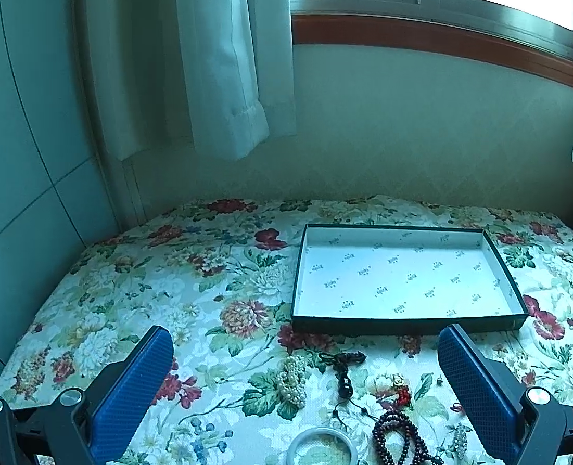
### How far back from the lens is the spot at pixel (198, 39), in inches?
17.0 inches

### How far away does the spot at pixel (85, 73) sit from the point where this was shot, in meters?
0.601 meters

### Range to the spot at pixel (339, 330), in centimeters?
38.9 centimeters

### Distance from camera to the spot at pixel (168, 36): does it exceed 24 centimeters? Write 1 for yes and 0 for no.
1

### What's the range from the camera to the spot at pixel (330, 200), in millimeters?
790 millimeters

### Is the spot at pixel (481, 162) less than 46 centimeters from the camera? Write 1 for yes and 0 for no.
0

